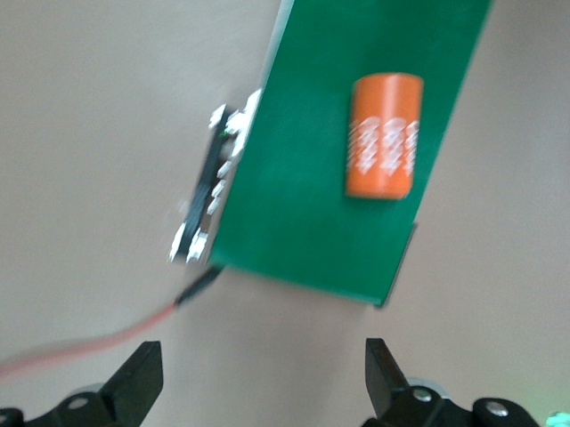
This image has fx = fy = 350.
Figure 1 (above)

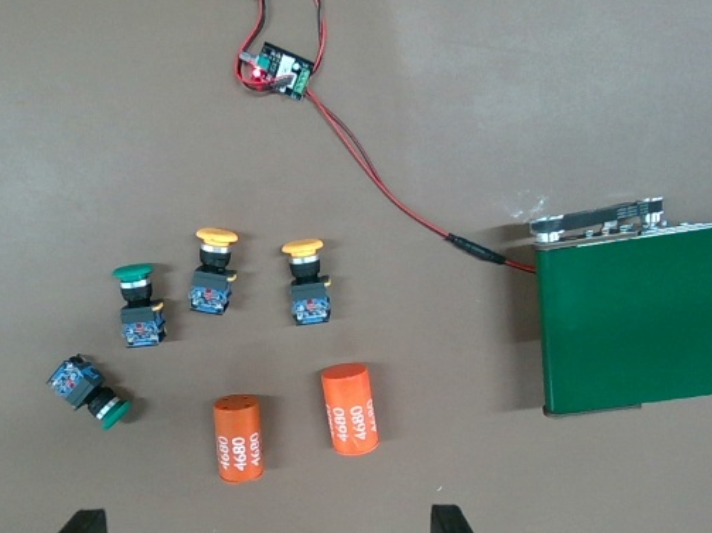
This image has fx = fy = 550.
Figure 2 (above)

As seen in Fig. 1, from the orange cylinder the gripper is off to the left.
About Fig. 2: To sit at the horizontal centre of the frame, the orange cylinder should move right.
